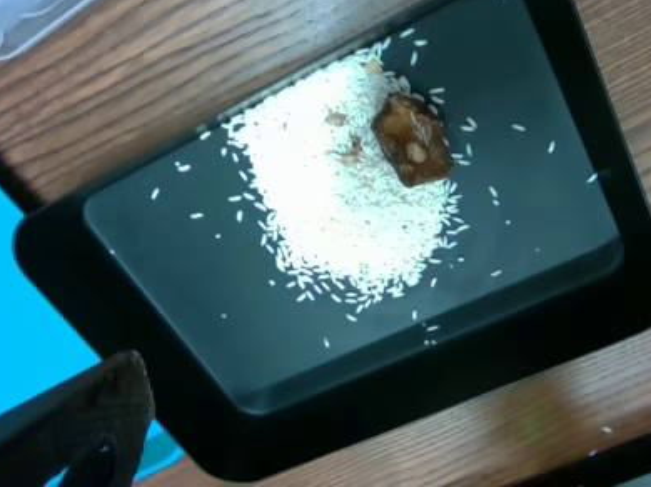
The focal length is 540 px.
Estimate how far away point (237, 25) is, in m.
0.250
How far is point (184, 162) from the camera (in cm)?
27.1
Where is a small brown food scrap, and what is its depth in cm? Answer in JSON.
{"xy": [408, 129], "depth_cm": 24.4}
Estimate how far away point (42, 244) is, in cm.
25.6
